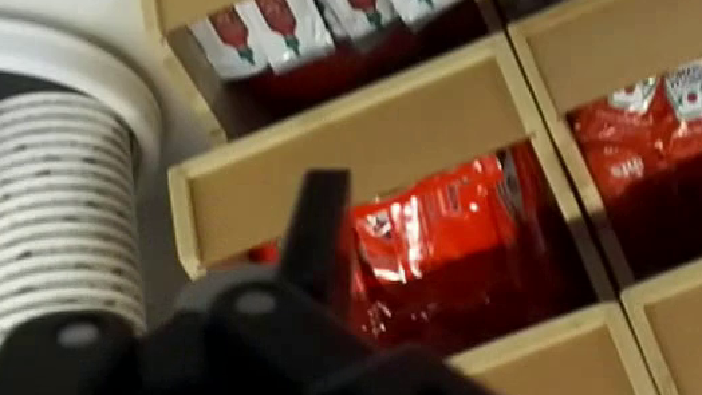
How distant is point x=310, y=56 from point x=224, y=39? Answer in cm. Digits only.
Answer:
4.9
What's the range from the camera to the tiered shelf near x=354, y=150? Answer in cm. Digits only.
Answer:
43.5
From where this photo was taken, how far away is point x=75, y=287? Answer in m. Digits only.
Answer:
0.505
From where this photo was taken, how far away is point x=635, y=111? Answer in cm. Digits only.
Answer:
42.5
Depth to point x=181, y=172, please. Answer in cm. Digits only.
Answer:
45.8
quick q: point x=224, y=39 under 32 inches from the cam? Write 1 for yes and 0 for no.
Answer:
1
